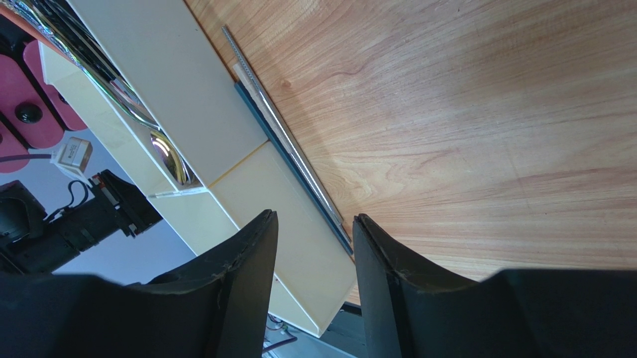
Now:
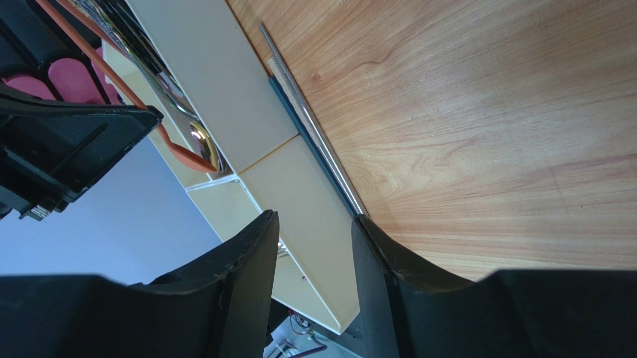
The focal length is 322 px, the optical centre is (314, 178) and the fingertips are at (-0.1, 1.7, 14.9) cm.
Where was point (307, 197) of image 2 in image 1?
[280, 204]
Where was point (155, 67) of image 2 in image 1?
[107, 74]
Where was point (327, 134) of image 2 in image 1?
[298, 141]
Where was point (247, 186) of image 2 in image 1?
[217, 198]
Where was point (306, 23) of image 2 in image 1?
[275, 30]
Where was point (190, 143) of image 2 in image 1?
[150, 152]
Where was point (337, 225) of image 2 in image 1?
[311, 230]
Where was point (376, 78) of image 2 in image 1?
[350, 88]
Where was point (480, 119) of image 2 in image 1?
[454, 132]
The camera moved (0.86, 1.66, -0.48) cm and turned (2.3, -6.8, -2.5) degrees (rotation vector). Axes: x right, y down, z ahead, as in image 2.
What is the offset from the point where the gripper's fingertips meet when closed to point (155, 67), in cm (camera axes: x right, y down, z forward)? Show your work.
In image 1: (107, 74)
Lens distortion: small
With the camera's turn undone = (107, 74) rotated by (-2.3, 6.8, 2.5) degrees = (163, 87)
Disparity in y = 87 - 67 = 20 px
Pixels from centre = 87 - 178 = -91 px
Depth = (focal length * move down - pixels from centre * move ahead) / disparity = (322 * 1.66 - (-91) * (-0.48)) / 20 = (534.52 - 43.68) / 20 = 490.84 / 20 = 24.5 cm
Right of the camera: about -12.2 cm
Down from the camera: about -8.6 cm
From the fingertips = (right, down, depth) - fingertips = (-12.2, -8.6, 24.5) - (-0.1, 1.7, 14.9) = (-12.1, -10.3, 9.6) cm
Between the fingers? no
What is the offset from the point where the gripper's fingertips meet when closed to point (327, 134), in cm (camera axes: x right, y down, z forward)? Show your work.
In image 1: (298, 141)
Lens distortion: small
With the camera's turn undone = (298, 141) rotated by (-2.3, 6.8, 2.5) degrees = (338, 154)
Disparity in y = 154 - 134 = 20 px
Pixels from centre = 154 - 178 = -24 px
Depth = (focal length * move down - pixels from centre * move ahead) / disparity = (322 * 1.66 - (-24) * (-0.48)) / 20 = (534.52 - 11.52) / 20 = 523 / 20 = 26.1 cm
Right of the camera = (x - centre x) * depth / focal length = (327 - 314) * 26.1 / 322 = 1.1 cm
Down from the camera = (y - centre y) * depth / focal length = (134 - 178) * 26.1 / 322 = -3.6 cm
From the fingertips = (right, down, depth) - fingertips = (1.1, -3.6, 26.1) - (-0.1, 1.7, 14.9) = (1.2, -5.3, 11.2) cm
Between the fingers? no
